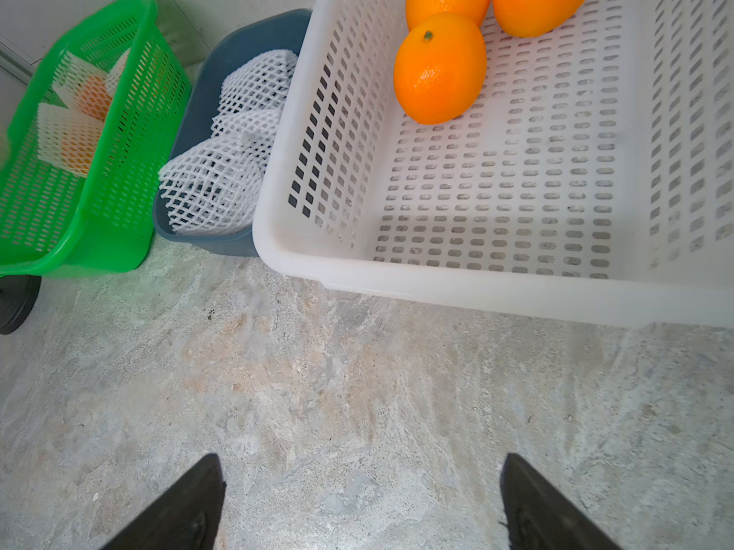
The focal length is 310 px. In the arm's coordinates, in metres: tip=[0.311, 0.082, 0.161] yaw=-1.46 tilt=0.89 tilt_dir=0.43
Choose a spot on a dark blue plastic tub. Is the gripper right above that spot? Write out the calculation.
Dark blue plastic tub: at (277, 33)
Where the gripper would land: (434, 440)
Gap right in the picture ≈ -0.127 m
Gap up in the picture ≈ 0.385 m
Picture right, in the arm's axes = (cos(yaw), sin(yaw)) = (cos(-1.46), sin(-1.46)) = (0.111, -0.994)
Picture up, in the arm's axes = (-sin(yaw), cos(yaw)) = (0.994, 0.111)
Move = gap right * picture right + gap up * picture up = -0.127 * (0.111, -0.994) + 0.385 * (0.994, 0.111) = (0.369, 0.169) m
New position = tip + move = (0.311, 0.082) + (0.369, 0.169) = (0.680, 0.251) m
Length of the move = sqrt(0.369^2 + 0.169^2) = 0.406 m
Lined up (within 0.02 m)? 0.406 >= 0.02, so no
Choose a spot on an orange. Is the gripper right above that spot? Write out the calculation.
Orange: at (439, 73)
Where the gripper would land: (434, 440)
Gap right in the picture ≈ 0.036 m
Gap up in the picture ≈ 0.250 m
Picture right, in the arm's axes = (cos(yaw), sin(yaw)) = (cos(-1.46), sin(-1.46)) = (0.111, -0.994)
Picture up, in the arm's axes = (-sin(yaw), cos(yaw)) = (0.994, 0.111)
Move = gap right * picture right + gap up * picture up = 0.036 * (0.111, -0.994) + 0.250 * (0.994, 0.111) = (0.252, -0.008) m
New position = tip + move = (0.311, 0.082) + (0.252, -0.008) = (0.563, 0.074) m
Length of the move = sqrt(0.252^2 + (-0.008)^2) = 0.252 m
Lined up (within 0.02 m)? 0.252 >= 0.02, so no
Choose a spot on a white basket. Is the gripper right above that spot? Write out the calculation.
White basket: at (620, 168)
Where the gripper would land: (434, 440)
Gap right in the picture ≈ 0.149 m
Gap up in the picture ≈ 0.170 m
Picture right, in the arm's axes = (cos(yaw), sin(yaw)) = (cos(-1.46), sin(-1.46)) = (0.111, -0.994)
Picture up, in the arm's axes = (-sin(yaw), cos(yaw)) = (0.994, 0.111)
Move = gap right * picture right + gap up * picture up = 0.149 * (0.111, -0.994) + 0.170 * (0.994, 0.111) = (0.186, -0.129) m
New position = tip + move = (0.311, 0.082) + (0.186, -0.129) = (0.497, -0.047) m
Length of the move = sqrt(0.186^2 + (-0.129)^2) = 0.226 m
Lined up (within 0.02 m)? 0.226 >= 0.02, so no
